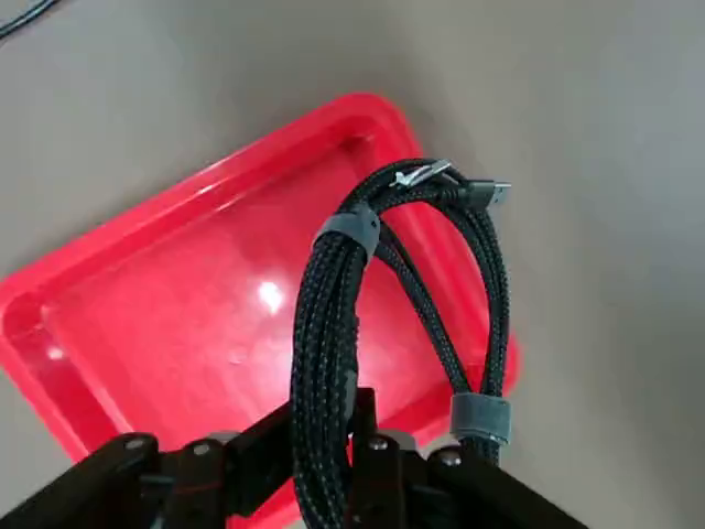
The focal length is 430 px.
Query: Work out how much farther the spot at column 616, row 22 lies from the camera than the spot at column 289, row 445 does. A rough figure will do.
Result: 23 centimetres
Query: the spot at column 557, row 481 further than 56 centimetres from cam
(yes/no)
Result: no
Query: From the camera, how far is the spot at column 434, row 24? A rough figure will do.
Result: 33 centimetres
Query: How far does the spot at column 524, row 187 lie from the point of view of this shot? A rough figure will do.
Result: 35 centimetres
